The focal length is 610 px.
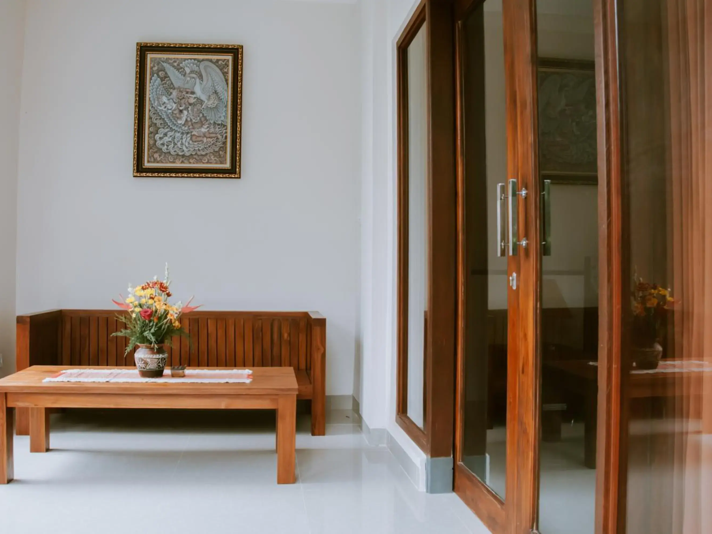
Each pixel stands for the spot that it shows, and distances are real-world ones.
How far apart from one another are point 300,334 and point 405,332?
1.16 m

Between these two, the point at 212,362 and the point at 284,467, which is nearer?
the point at 284,467

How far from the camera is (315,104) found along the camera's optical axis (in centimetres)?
501

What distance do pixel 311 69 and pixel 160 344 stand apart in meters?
2.73

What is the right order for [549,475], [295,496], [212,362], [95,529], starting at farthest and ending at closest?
[212,362]
[295,496]
[95,529]
[549,475]

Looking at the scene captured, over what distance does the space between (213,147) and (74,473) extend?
2.63 meters

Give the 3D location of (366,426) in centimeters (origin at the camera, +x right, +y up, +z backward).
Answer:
(7, -108, -416)

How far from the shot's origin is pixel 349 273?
5.00m

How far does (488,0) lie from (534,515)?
7.04 feet

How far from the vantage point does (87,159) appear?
477 cm

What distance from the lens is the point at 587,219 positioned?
6.06ft

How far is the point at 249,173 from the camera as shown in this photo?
4.91 meters

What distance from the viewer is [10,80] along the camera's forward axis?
4.47m

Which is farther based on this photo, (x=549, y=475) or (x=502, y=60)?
(x=502, y=60)

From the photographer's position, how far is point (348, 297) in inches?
197

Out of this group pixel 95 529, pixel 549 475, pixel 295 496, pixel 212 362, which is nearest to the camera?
pixel 549 475

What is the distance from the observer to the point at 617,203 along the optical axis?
160 centimetres

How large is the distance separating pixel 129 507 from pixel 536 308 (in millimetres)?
2020

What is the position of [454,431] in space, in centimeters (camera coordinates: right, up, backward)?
(50, -83, -312)

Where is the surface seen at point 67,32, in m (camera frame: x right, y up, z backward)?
(-2.27, 1.84, -4.77)

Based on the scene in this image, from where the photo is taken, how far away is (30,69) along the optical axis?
472cm

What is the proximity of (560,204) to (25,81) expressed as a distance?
4373 mm
